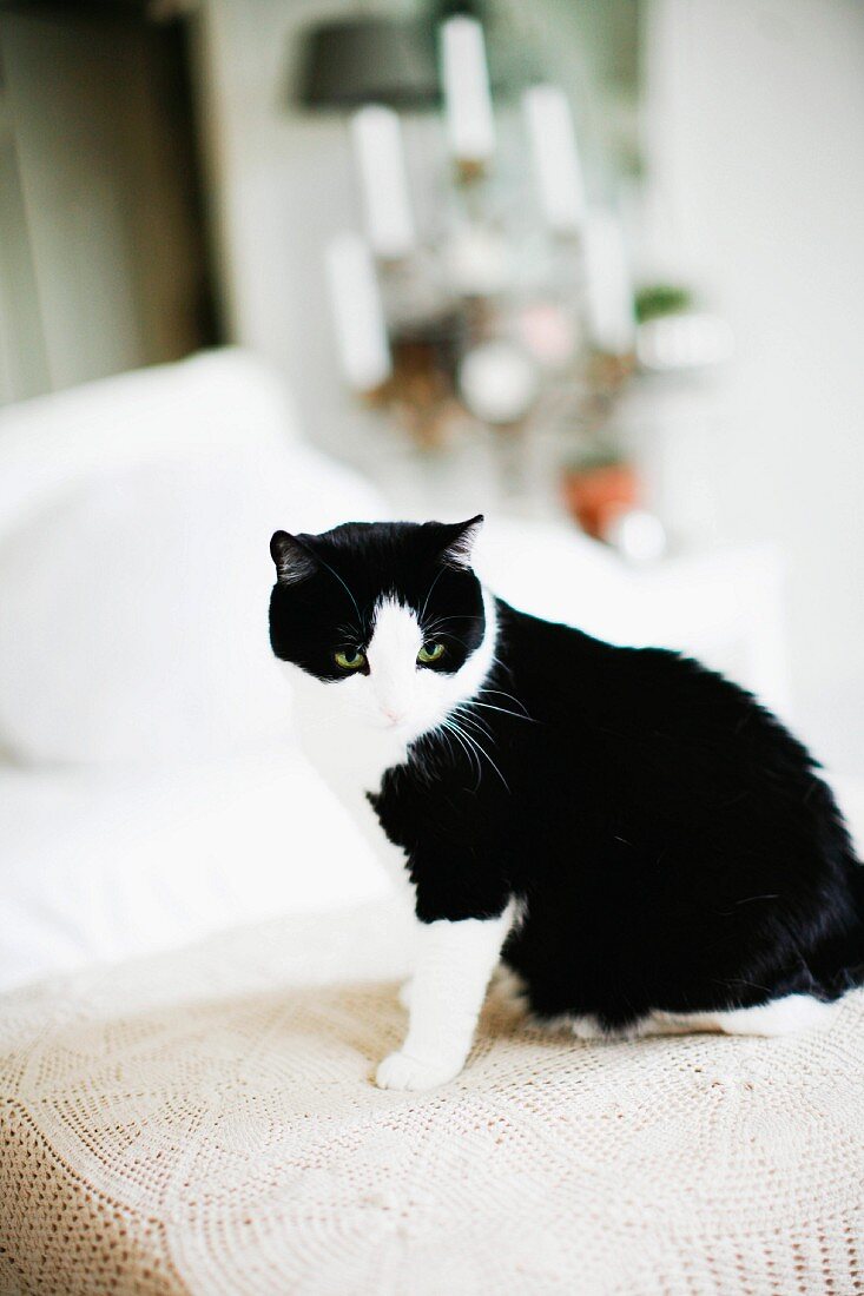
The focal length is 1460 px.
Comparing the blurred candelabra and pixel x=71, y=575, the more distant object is the blurred candelabra.
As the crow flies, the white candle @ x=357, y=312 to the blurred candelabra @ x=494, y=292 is 0.22 m.
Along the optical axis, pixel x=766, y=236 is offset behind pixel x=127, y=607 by 0.67 m.
